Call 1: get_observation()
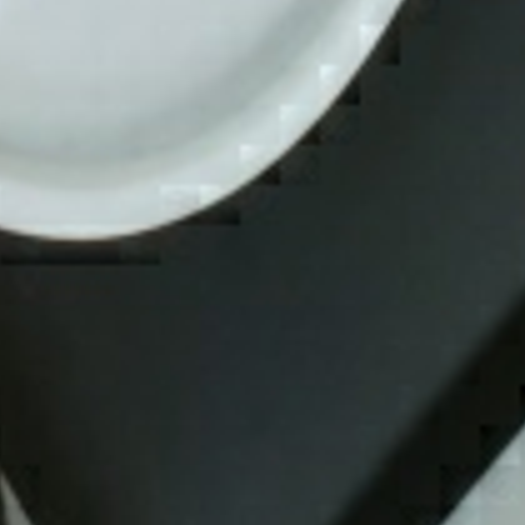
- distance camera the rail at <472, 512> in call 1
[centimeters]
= 20.8
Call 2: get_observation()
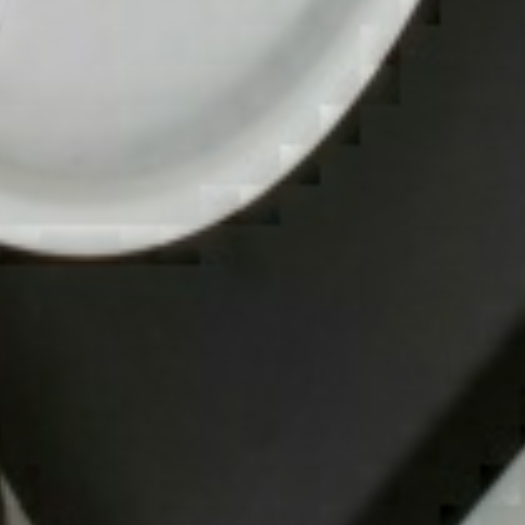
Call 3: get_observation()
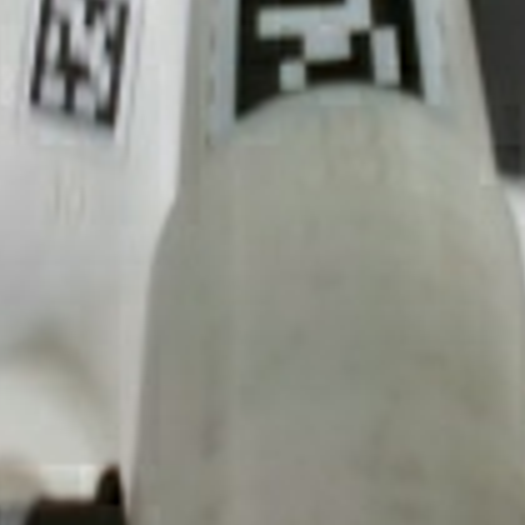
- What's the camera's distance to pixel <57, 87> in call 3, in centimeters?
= 18.4
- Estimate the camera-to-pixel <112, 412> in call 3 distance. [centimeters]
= 18.7
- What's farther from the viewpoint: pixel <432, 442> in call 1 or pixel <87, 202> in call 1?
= pixel <432, 442> in call 1
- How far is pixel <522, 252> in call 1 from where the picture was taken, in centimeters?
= 20.5
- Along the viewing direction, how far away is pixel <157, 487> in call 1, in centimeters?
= 21.9
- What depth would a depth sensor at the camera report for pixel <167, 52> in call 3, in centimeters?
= 18.6
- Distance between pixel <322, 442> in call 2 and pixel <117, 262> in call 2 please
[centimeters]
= 6.1
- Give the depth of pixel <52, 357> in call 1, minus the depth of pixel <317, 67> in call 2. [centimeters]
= 3.0
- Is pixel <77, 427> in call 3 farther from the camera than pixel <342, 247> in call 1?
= No.
